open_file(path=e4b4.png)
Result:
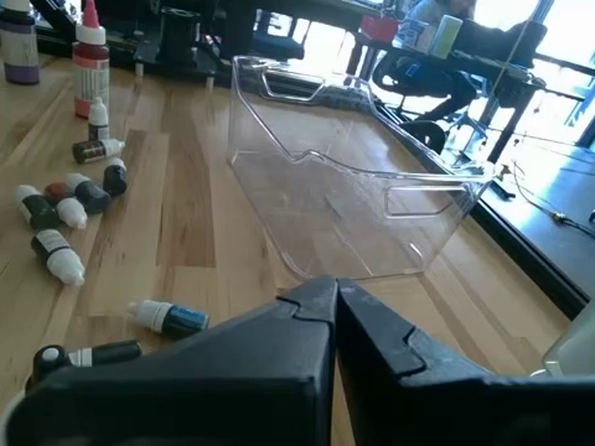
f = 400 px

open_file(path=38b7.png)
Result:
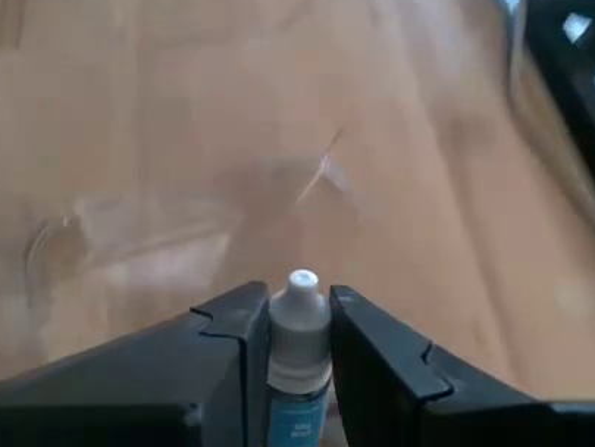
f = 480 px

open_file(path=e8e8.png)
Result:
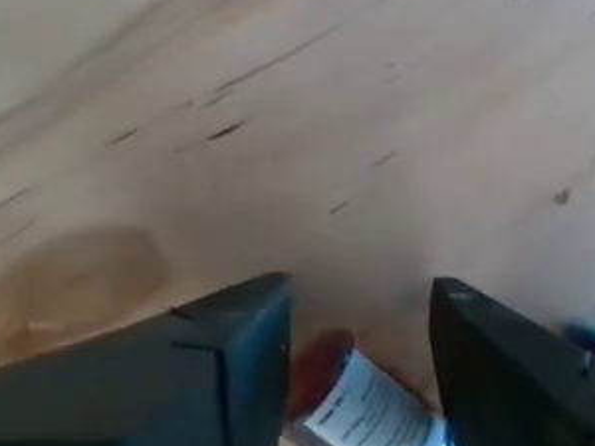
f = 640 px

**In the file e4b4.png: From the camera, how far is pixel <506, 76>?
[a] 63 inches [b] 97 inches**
b

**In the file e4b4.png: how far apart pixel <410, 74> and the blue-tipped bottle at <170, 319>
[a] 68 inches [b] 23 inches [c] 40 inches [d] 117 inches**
d

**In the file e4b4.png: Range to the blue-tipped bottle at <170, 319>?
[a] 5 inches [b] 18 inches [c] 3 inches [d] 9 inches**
d

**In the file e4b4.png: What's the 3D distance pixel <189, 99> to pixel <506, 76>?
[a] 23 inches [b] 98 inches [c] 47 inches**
b

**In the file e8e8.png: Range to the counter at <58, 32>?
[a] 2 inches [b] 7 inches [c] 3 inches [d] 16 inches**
c

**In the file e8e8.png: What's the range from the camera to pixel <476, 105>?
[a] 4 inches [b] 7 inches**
a

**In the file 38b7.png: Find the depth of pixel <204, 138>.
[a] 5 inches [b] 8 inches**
b

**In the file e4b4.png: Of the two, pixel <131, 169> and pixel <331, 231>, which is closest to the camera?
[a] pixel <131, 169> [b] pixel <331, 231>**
b

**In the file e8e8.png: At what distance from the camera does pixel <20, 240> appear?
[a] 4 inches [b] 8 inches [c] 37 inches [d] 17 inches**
a

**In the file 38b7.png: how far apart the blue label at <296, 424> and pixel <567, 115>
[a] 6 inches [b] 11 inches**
b

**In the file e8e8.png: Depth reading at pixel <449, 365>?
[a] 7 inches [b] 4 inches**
b

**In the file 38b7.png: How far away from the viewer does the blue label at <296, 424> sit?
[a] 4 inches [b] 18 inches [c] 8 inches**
a

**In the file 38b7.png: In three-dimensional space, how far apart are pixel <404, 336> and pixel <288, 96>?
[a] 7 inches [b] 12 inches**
a

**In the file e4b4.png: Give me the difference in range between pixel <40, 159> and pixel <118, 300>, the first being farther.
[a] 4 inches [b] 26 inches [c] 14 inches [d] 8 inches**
a

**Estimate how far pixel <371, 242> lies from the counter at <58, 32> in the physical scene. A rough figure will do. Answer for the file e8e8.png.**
2 inches

